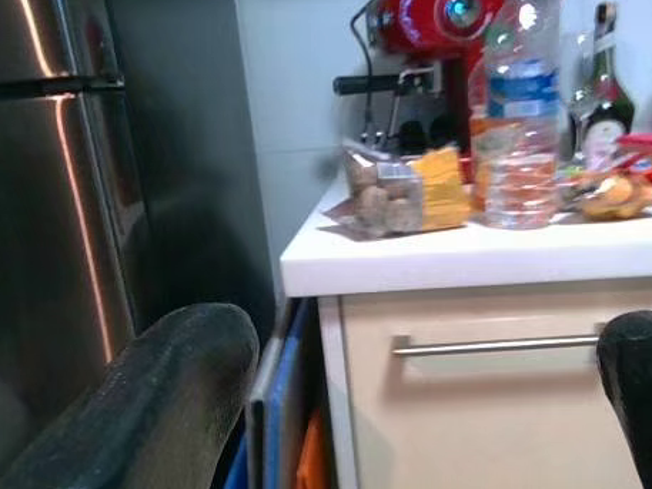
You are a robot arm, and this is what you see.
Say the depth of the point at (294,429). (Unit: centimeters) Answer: Roughly 49.4 centimeters.
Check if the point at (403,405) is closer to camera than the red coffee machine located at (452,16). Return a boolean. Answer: true
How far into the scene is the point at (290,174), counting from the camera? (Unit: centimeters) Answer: 106.2 centimeters.
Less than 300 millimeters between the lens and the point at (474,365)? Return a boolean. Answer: false
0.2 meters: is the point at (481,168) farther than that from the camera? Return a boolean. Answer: true
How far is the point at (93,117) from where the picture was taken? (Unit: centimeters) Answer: Somewhere near 46.2 centimeters.
